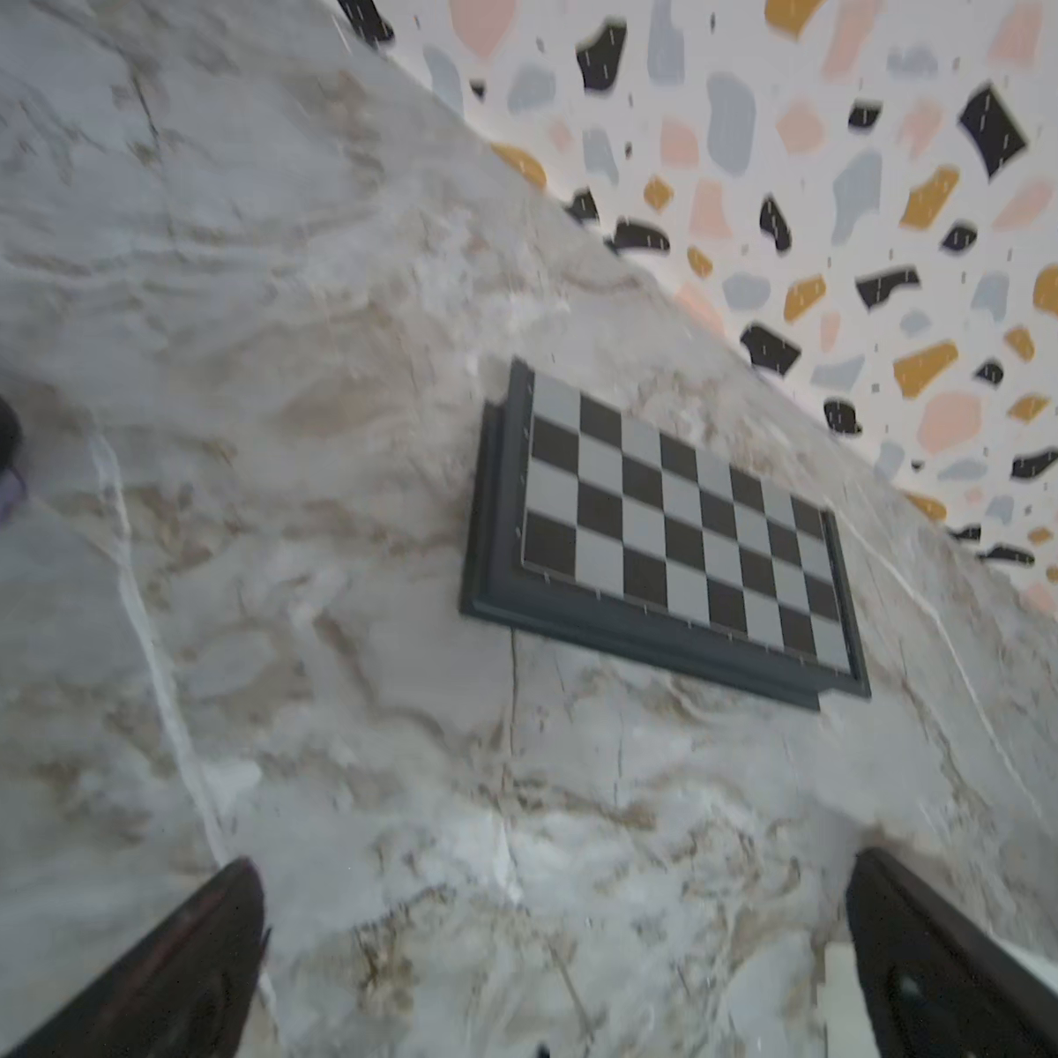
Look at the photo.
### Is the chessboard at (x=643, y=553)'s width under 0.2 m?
Yes.

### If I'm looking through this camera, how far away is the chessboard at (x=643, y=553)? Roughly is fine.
~0.30 m.

